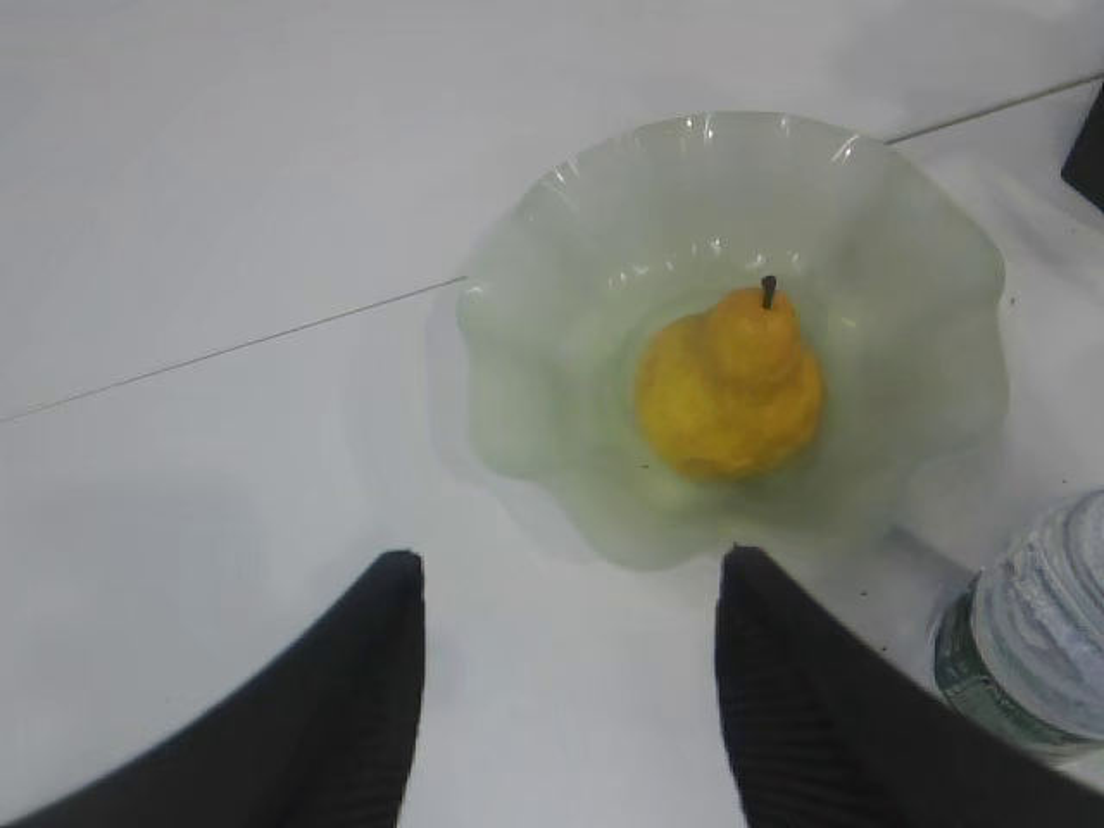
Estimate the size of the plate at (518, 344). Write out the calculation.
True size ≈ 21.2 cm
Opposite edges: (469, 370), (1000, 296)
Size in pixels = sqrt((1000 - 469)^2 + (370 - 296)^2) = 536 px
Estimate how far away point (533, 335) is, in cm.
38.9
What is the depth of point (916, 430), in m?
0.327
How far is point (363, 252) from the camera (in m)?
0.467
